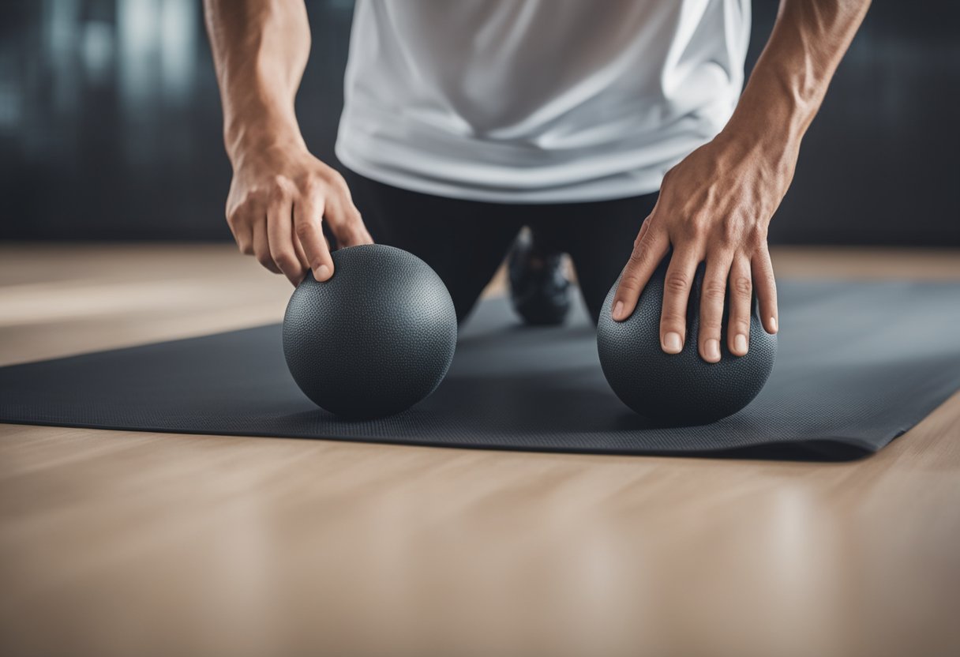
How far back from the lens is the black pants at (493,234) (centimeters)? approximately 168.1 centimeters
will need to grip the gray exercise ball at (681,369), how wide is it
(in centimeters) approximately 13.2 centimeters
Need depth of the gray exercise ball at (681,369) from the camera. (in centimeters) approximately 119.4 centimeters
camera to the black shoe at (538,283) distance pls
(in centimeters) approximately 200.3 centimeters
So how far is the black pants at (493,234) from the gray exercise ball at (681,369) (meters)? approximately 0.524 meters
